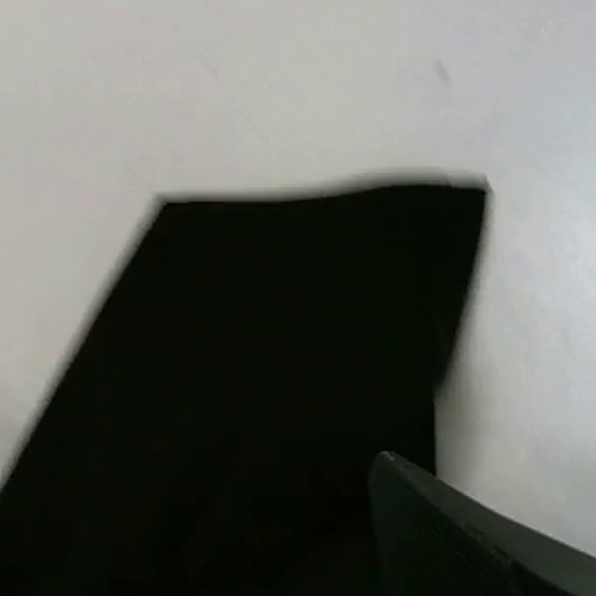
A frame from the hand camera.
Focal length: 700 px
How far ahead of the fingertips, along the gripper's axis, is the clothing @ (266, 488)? 8.5 cm
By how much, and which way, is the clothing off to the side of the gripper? 3.8 cm right
